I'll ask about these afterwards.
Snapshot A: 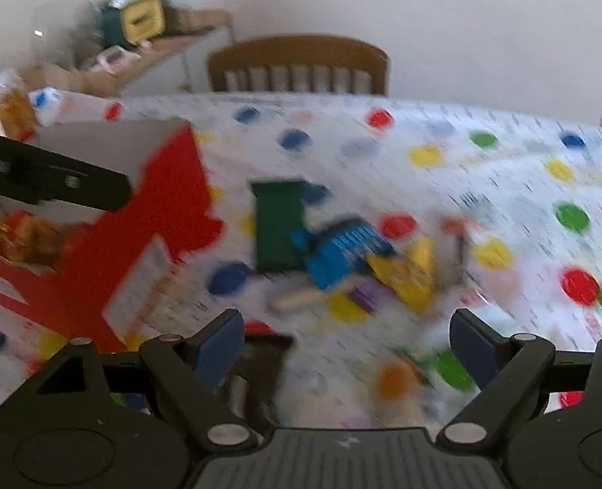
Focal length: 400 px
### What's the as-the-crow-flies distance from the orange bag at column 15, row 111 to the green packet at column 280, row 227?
Around 19.0 inches, point to point.

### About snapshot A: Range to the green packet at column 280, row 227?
Looks like 14.1 inches.

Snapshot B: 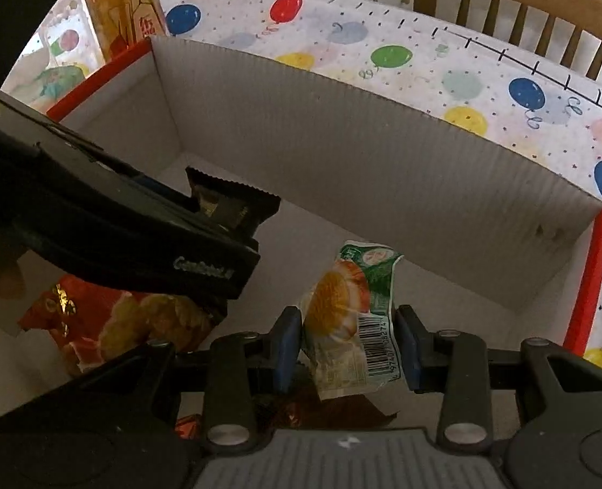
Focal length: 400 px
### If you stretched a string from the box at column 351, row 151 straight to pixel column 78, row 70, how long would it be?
Just about 10.0 inches.

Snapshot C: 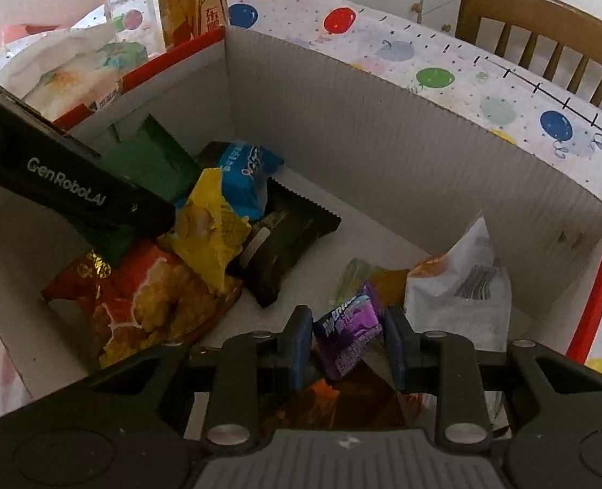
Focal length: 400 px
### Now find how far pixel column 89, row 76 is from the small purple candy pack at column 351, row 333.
roughly 11.4 inches

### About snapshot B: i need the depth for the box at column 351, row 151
Estimated at 7.8 inches.

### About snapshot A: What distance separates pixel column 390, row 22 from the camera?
It's 41.1 inches away.

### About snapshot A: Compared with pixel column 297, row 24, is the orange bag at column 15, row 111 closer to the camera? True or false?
True.

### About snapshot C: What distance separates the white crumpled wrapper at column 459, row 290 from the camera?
It's 7.4 inches away.

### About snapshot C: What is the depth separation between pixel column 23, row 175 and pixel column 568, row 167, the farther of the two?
8.3 inches more distance.

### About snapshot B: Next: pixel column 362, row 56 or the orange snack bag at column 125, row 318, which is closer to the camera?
Going with the orange snack bag at column 125, row 318.

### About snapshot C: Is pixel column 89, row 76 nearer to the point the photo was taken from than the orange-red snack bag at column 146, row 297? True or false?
False.

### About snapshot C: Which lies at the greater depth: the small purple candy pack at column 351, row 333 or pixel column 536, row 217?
Looks like pixel column 536, row 217.

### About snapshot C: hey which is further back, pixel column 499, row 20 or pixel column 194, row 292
It's pixel column 499, row 20.

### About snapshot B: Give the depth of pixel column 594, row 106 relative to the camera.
I'd estimate 12.0 inches.

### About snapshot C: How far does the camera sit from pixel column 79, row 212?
Roughly 4.5 inches from the viewpoint.

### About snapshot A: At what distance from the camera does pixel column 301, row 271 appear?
Somewhere near 13.9 inches.

